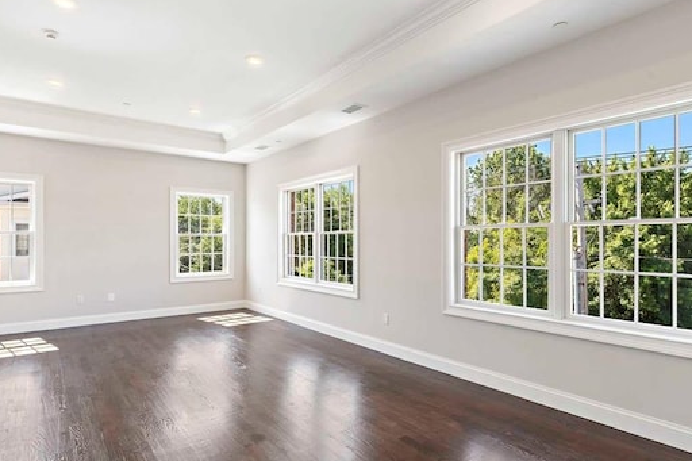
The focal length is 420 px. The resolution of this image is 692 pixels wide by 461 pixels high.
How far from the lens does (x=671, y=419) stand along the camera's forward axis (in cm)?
280

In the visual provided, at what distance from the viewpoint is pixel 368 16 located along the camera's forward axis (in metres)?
3.52

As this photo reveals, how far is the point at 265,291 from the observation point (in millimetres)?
7456

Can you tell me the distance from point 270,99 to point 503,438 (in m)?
4.52

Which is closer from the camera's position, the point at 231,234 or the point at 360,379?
the point at 360,379

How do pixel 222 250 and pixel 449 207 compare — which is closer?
pixel 449 207

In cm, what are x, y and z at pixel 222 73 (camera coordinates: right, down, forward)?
(-137, -173, 466)

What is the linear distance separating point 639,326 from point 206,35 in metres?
4.19

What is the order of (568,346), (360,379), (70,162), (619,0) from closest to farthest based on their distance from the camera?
1. (619,0)
2. (568,346)
3. (360,379)
4. (70,162)

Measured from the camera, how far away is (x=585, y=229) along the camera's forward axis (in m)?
3.38

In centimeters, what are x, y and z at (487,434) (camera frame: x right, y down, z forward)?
(97, 141, 295)

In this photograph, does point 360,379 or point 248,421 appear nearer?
point 248,421

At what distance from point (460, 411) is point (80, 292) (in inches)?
230

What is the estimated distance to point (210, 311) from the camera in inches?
300

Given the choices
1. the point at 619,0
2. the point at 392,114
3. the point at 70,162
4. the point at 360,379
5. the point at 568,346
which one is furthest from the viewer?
the point at 70,162

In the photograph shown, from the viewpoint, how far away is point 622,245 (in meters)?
3.18

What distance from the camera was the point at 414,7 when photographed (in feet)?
11.1

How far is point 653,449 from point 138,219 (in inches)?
276

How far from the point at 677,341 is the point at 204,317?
633 centimetres

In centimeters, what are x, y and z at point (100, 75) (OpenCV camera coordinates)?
(-269, -170, 461)

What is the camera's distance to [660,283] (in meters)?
2.99

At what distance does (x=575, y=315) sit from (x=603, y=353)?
1.13 feet

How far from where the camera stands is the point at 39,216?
239 inches
